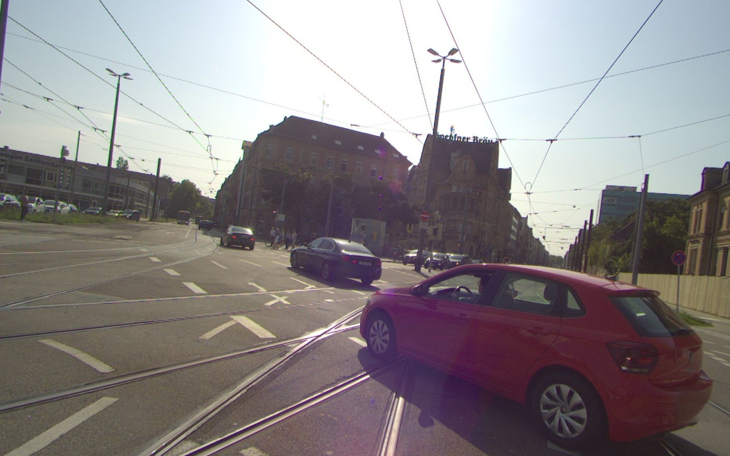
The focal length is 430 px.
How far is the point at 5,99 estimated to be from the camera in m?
22.1

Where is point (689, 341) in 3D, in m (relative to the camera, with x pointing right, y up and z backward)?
(2.44, -0.82, -3.14)

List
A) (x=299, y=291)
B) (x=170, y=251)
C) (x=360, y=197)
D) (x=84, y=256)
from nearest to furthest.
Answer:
(x=299, y=291), (x=84, y=256), (x=170, y=251), (x=360, y=197)

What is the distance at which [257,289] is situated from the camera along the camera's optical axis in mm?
10496

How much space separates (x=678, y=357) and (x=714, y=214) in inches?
2022

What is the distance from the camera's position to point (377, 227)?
172 ft

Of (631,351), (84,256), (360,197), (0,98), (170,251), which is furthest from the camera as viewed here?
(360,197)

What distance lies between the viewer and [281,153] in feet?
220

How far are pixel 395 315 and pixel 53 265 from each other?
8987 mm

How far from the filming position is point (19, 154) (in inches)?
2460

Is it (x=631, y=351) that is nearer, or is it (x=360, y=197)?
(x=631, y=351)

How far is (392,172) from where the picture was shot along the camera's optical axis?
242 ft

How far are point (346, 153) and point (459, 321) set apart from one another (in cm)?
6781

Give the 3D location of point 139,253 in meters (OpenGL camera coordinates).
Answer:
(-8.39, -0.91, -16.20)

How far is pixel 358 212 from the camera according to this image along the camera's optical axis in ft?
207

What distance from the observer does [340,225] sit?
70.7 m

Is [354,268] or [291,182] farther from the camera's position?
[291,182]

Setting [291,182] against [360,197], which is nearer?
[291,182]

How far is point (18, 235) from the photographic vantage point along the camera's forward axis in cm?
1653

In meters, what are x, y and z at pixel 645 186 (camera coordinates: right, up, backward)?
(16.58, 2.37, -24.99)

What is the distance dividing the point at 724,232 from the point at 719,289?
2145cm

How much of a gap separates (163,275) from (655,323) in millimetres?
10401

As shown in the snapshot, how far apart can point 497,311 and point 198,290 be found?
7.04 metres
